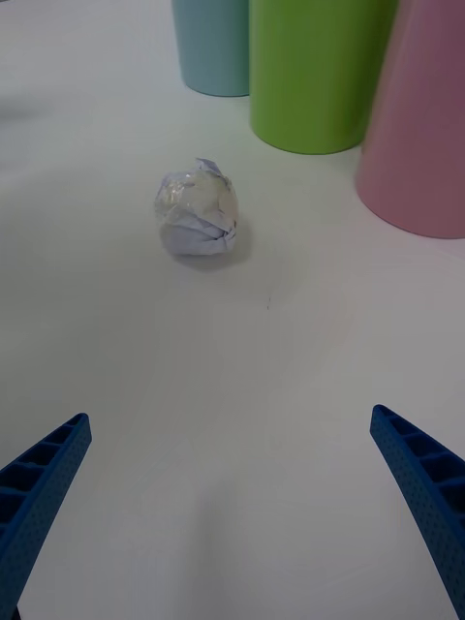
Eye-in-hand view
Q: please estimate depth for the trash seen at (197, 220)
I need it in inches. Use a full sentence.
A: From the lens, the trash seen at (197, 220) is about 11.8 inches away.
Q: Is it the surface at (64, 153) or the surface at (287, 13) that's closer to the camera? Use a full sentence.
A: Comparing the surface at (64, 153) and the surface at (287, 13), the smaller distance from the camera belongs to the surface at (287, 13).
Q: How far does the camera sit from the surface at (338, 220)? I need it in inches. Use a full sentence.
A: The photo places the surface at (338, 220) at a depth of 14.8 inches.
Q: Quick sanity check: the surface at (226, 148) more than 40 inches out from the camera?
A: no
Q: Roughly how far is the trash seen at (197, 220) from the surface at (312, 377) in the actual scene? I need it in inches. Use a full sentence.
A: As the crow flies, the trash seen at (197, 220) to the surface at (312, 377) is 5.9 inches.
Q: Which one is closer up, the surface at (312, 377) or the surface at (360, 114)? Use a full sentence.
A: When the surface at (312, 377) and the surface at (360, 114) are compared by distance to the camera, the closer is the surface at (312, 377).
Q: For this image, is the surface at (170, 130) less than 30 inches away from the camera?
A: yes
